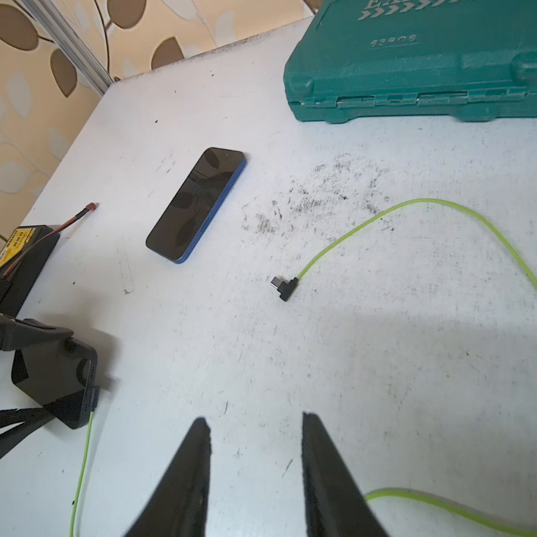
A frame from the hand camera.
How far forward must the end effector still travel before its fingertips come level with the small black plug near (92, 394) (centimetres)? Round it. 14cm
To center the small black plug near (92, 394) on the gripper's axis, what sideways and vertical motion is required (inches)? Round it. left 6in, down 6in
